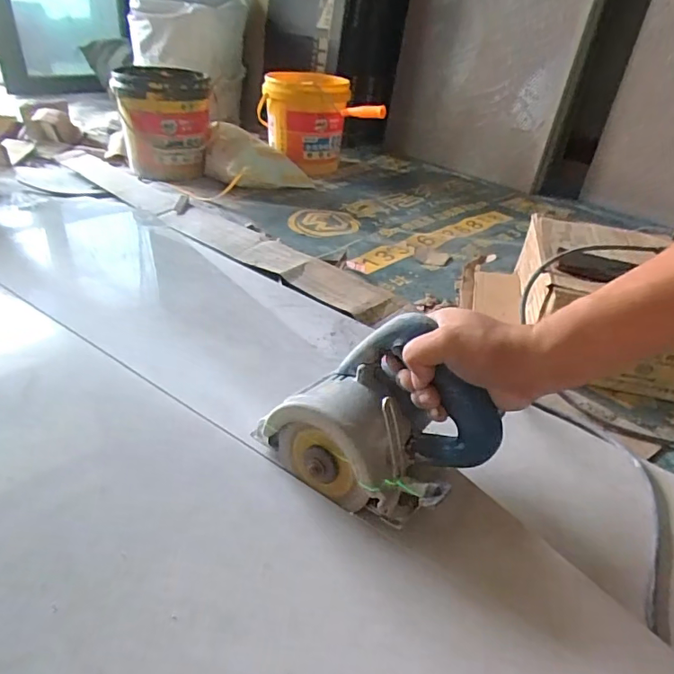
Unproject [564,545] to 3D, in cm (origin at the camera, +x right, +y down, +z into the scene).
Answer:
(21.4, 19.5, 47.2)

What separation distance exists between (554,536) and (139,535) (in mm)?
373

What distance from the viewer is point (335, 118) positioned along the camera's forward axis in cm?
134.5

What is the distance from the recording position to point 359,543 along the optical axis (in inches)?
16.24

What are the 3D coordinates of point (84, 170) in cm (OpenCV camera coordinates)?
(-62.4, -41.2, 124.3)

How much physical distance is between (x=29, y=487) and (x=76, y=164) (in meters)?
1.079

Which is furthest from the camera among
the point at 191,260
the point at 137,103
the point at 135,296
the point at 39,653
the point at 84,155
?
the point at 84,155

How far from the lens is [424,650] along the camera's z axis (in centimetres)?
34.4

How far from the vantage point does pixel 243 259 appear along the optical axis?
37.24 inches

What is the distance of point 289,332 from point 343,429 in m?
0.304

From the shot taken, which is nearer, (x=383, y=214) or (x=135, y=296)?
(x=135, y=296)

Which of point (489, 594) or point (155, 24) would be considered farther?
point (155, 24)

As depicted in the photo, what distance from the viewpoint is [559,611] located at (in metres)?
0.375

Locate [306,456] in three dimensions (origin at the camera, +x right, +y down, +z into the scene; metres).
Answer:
(-0.026, 0.103, 0.433)

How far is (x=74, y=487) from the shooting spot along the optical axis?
0.444 m

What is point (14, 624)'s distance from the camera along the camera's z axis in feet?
1.120

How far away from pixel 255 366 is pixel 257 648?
31.2cm

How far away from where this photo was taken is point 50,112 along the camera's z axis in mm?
1385

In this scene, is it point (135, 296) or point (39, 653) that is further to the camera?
point (135, 296)

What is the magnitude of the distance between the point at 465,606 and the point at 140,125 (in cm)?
120.8

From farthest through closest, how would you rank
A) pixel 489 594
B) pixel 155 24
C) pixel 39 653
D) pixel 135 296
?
pixel 155 24
pixel 135 296
pixel 489 594
pixel 39 653

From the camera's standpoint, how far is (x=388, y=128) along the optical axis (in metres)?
1.553

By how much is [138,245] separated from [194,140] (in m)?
0.530
